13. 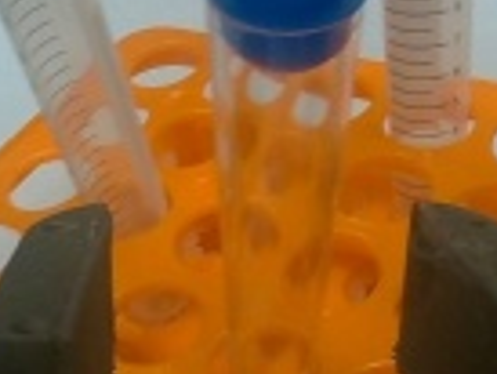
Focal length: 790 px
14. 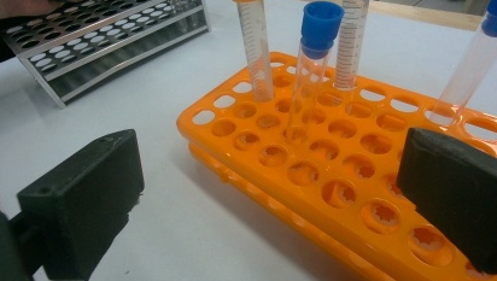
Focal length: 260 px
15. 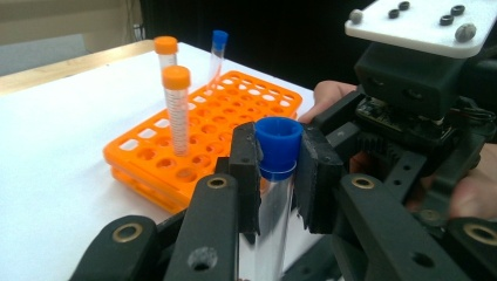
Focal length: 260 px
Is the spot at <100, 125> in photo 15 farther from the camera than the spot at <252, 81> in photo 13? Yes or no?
yes

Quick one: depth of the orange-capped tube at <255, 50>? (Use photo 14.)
around 7.0 inches

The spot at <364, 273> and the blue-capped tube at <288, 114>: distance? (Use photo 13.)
around 2.6 inches

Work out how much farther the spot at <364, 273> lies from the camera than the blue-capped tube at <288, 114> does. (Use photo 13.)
around 2.4 inches

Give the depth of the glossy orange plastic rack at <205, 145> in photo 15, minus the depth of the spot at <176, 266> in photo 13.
4.3 inches

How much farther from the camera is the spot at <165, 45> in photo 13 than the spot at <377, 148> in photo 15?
1.9 inches

